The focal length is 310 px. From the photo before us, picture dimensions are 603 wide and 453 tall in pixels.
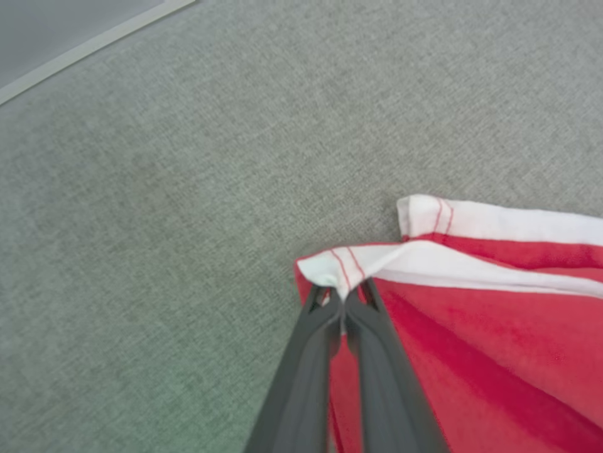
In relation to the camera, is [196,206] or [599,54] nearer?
[196,206]

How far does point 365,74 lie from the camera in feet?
0.436

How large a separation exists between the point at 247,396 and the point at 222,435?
1.5 cm

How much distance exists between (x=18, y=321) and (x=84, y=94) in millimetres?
88

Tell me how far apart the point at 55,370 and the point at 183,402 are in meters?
0.045

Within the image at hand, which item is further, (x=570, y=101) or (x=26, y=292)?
(x=570, y=101)

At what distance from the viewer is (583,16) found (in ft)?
0.496

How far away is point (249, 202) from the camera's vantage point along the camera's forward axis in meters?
0.122

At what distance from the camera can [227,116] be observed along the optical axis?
0.417 feet

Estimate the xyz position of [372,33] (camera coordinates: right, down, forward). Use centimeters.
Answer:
(3.2, -9.0, 13.6)

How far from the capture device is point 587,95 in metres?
0.142

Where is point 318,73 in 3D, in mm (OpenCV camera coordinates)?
(7, -66, 132)

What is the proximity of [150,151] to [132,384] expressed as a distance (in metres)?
0.085

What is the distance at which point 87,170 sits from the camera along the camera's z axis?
122 millimetres

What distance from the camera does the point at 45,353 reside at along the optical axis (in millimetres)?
111

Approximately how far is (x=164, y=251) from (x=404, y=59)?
0.432ft

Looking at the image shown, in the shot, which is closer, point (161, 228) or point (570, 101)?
point (161, 228)

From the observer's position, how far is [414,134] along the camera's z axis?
131 millimetres

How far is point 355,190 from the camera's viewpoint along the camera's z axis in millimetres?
127

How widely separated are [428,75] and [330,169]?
67 mm

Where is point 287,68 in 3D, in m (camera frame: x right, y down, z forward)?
(-0.006, -0.068, 0.132)
